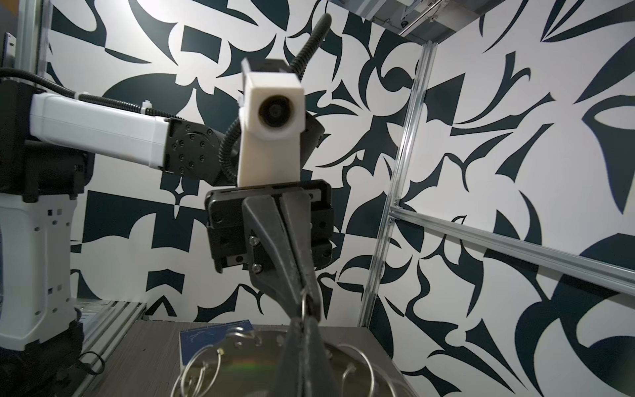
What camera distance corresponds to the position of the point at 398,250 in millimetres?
747

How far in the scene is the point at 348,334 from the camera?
715 mm

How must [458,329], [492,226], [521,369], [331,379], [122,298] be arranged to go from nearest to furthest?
[331,379] → [521,369] → [492,226] → [458,329] → [122,298]

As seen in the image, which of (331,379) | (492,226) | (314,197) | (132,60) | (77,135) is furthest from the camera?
(132,60)

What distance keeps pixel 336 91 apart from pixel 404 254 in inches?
21.14

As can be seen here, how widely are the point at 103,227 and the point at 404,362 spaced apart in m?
0.92

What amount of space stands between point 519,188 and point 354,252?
18.85 inches

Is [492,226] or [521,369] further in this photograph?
[492,226]

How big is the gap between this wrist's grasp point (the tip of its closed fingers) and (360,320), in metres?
0.86

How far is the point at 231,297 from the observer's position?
28.30 inches

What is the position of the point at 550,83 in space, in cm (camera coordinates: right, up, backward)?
(47.3, 21.0, -42.5)

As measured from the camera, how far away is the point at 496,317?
45.4cm

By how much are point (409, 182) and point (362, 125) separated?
0.789 ft

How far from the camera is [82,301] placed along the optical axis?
613 millimetres

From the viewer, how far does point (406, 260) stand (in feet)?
2.33

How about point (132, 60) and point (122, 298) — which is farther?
point (122, 298)

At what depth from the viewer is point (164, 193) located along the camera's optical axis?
63.1 centimetres

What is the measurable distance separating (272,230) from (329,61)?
2.283 ft

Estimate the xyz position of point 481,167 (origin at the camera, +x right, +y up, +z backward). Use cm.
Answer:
(42.4, 7.5, -52.8)

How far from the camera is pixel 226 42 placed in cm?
61.0

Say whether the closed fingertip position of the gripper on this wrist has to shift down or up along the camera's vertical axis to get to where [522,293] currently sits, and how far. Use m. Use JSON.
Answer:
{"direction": "down", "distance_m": 0.113}

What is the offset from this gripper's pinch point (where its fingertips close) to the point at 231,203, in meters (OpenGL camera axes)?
(-0.052, 0.048, -0.069)

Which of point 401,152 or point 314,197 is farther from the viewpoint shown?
point 401,152

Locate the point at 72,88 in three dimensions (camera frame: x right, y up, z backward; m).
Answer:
(-0.564, 0.258, -0.543)

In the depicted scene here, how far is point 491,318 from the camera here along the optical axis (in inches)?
18.21

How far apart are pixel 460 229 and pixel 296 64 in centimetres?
55.6

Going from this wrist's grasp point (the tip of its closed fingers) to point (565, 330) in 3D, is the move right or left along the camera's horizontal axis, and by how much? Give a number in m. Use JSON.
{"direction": "right", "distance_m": 0.429}
